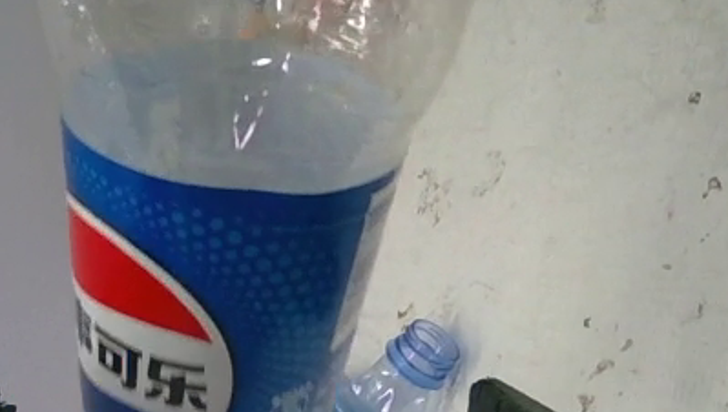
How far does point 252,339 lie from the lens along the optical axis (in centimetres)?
12.3

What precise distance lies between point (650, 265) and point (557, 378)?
6.1 cm

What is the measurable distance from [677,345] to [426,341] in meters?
0.121

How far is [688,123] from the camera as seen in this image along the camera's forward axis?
31.9cm

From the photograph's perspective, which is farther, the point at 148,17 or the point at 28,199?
the point at 28,199

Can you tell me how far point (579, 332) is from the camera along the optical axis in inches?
13.23

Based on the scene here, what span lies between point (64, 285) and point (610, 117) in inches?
20.08

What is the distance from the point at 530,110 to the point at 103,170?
30.8cm

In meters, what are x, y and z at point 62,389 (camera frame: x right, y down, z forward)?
(-0.275, 0.166, 0.682)

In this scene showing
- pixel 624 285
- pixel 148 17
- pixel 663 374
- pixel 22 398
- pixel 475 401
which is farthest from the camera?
pixel 22 398

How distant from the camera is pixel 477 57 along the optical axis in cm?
44.2

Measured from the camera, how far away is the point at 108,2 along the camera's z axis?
10.7 cm

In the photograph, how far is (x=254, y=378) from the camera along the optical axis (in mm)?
128

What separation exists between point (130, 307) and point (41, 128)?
61.4 centimetres

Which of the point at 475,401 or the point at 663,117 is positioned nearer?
the point at 475,401

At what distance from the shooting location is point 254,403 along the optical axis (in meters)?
0.131

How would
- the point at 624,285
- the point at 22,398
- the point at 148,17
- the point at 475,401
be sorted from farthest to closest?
1. the point at 22,398
2. the point at 624,285
3. the point at 475,401
4. the point at 148,17

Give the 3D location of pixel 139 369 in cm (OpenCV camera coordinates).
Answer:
(-3.7, 2.7, 12.7)

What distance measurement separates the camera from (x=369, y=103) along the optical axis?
116 millimetres

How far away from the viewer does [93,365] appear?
0.436 ft

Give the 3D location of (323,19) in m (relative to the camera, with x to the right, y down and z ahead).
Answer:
(-0.006, -0.025, 0.111)

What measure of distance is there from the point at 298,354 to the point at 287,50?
0.050 meters
